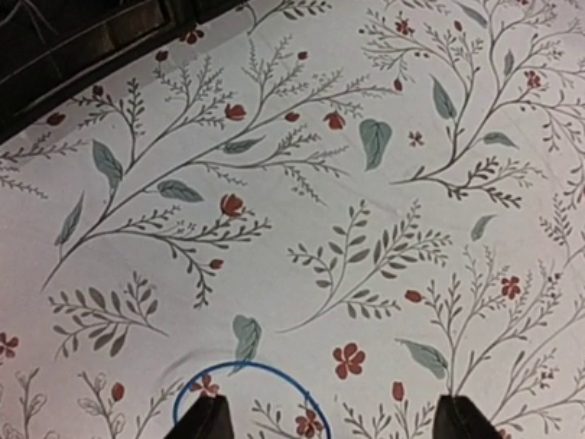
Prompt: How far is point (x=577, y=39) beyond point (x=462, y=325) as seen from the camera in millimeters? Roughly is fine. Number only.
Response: 109

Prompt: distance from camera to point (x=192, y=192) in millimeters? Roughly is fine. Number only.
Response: 239

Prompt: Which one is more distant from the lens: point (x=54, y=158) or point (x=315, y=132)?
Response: point (x=315, y=132)

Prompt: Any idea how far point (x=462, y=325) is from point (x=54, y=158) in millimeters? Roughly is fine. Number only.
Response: 227

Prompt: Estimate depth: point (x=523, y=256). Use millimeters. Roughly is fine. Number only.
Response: 267

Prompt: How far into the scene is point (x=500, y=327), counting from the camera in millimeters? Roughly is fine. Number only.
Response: 249

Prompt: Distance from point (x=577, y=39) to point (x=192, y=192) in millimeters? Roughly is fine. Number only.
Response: 344

